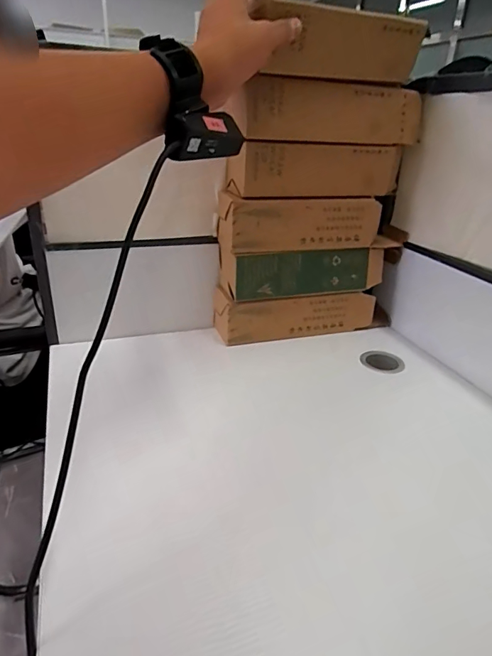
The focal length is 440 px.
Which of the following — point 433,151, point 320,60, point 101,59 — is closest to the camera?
point 101,59

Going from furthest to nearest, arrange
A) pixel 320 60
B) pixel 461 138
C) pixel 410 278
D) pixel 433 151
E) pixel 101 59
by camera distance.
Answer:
pixel 410 278 → pixel 433 151 → pixel 461 138 → pixel 320 60 → pixel 101 59

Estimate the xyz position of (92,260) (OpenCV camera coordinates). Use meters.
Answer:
(-0.199, -0.087, 0.576)

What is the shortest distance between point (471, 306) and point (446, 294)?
0.133 ft

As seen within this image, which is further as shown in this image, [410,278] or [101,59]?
[410,278]

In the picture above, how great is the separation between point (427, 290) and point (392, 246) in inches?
3.49

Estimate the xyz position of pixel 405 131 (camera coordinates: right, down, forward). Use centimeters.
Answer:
(20.8, -25.7, 58.1)

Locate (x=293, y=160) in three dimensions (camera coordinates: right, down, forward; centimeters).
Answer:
(5.9, -20.6, 54.8)

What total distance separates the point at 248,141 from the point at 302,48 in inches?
4.18

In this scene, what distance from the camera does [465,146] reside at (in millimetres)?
538

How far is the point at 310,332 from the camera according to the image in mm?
663

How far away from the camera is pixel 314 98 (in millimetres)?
513

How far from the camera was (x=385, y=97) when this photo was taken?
548mm

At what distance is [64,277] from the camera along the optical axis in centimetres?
57.8

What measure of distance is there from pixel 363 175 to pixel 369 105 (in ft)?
0.273

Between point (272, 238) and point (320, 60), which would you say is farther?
point (272, 238)

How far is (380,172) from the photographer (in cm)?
59.6

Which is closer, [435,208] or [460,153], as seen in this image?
[460,153]

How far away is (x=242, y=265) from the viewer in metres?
0.580

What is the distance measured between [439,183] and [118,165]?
0.420 meters

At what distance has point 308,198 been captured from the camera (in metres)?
0.581

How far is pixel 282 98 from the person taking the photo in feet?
1.629

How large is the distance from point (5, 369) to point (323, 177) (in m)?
0.755
